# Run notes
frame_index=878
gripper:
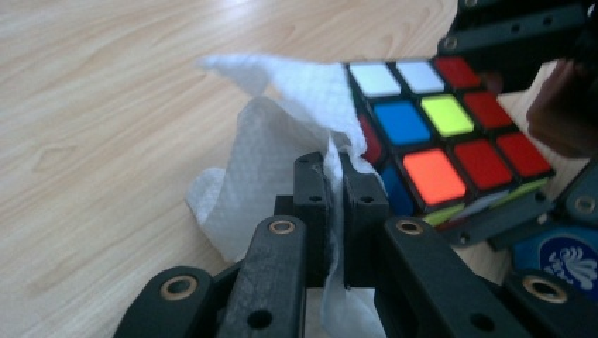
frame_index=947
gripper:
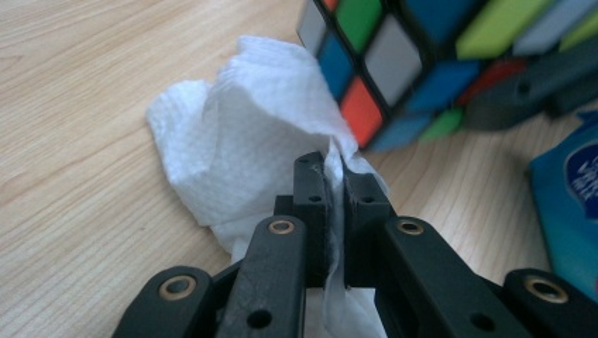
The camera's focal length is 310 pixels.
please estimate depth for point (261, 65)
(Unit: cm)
10.4
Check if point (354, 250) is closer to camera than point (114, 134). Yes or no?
yes
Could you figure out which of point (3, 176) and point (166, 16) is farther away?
point (166, 16)
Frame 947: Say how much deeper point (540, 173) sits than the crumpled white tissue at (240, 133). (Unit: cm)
5.0
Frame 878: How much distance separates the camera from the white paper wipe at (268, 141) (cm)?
10.5
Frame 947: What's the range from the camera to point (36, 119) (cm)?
12.3
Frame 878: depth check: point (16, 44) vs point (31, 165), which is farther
point (16, 44)
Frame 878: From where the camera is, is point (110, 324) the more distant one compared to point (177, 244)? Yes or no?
no
